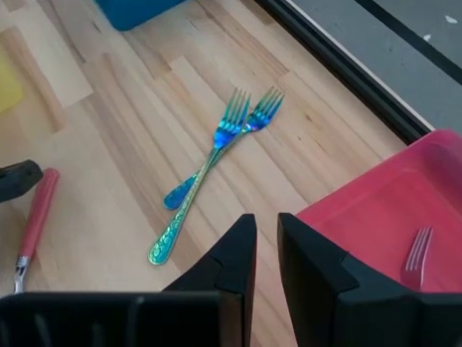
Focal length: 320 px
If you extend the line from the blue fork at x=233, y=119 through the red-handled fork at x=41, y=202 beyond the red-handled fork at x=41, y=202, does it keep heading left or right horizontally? left
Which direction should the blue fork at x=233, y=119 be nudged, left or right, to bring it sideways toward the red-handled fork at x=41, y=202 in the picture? left
